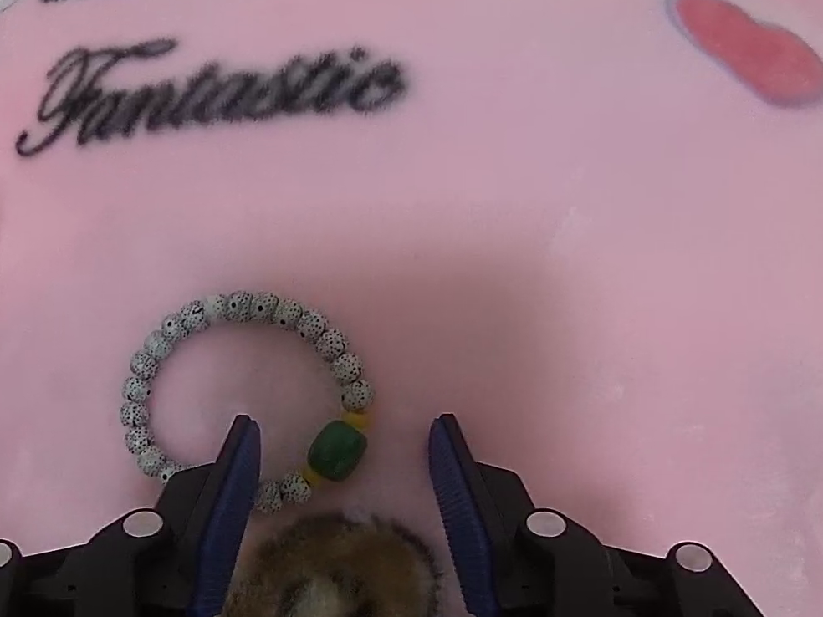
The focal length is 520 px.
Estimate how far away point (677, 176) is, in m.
0.126
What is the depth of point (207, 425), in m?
0.131
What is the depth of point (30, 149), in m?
0.181
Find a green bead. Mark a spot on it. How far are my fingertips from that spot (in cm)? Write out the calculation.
Where the fingertips would meet: at (346, 445), depth ~ 12.9 cm
Green bead: at (339, 448), depth ~ 12.1 cm
Ahead = object depth - fingertip depth = 12.1 - 12.9 = -0.8 cm
Right of the fingertips ~ -0.2 cm
Down from the fingertips ~ -0.2 cm
Straight-line distance = sqrt(ahead**2 + right**2 + down**2) = sqrt((-0.8)**2 + (-0.2)**2 + (-0.2)**2) = 0.8 cm
